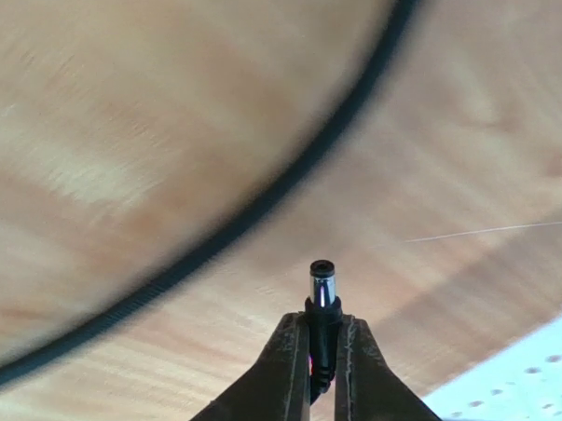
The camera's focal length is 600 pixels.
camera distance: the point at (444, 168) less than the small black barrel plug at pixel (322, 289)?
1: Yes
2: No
2
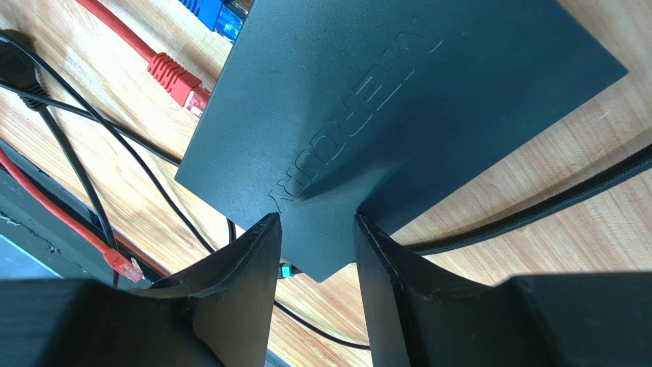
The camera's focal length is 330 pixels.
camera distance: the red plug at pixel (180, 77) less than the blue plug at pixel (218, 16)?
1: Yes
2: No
2
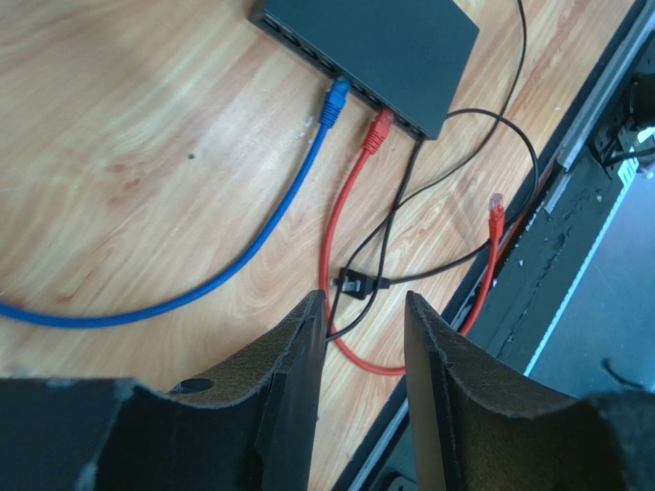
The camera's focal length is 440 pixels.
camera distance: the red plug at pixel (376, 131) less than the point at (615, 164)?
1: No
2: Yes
2
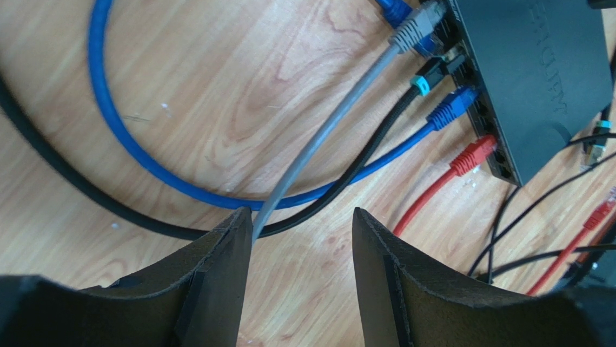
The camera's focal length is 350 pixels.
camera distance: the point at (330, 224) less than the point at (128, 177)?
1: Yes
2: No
2
